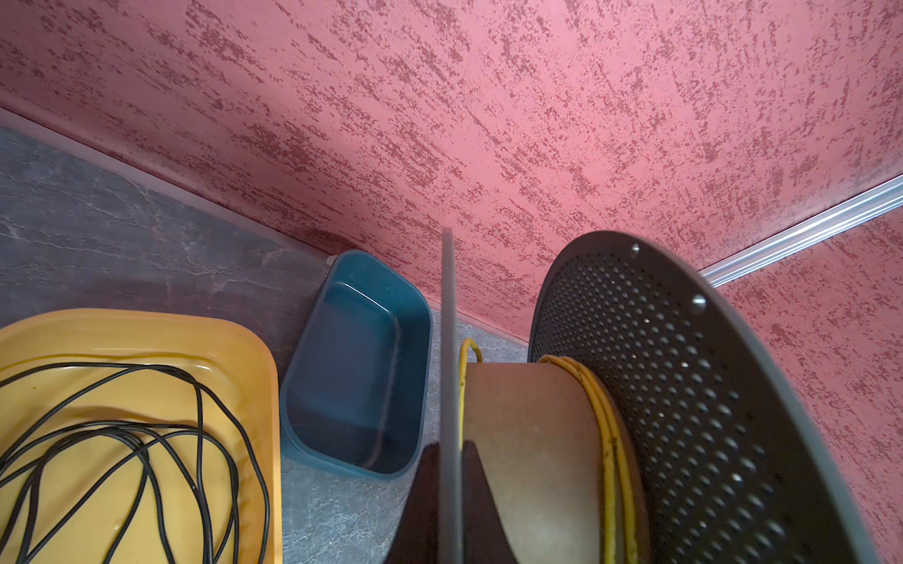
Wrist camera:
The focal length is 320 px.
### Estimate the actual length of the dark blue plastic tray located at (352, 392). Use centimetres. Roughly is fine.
25 cm

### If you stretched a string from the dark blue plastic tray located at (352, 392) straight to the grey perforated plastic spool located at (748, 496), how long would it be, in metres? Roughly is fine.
0.39 m

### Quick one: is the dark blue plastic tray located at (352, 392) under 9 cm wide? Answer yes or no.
no

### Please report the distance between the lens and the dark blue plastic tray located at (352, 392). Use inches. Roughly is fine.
16 in

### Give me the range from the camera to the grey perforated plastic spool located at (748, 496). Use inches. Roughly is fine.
3 in

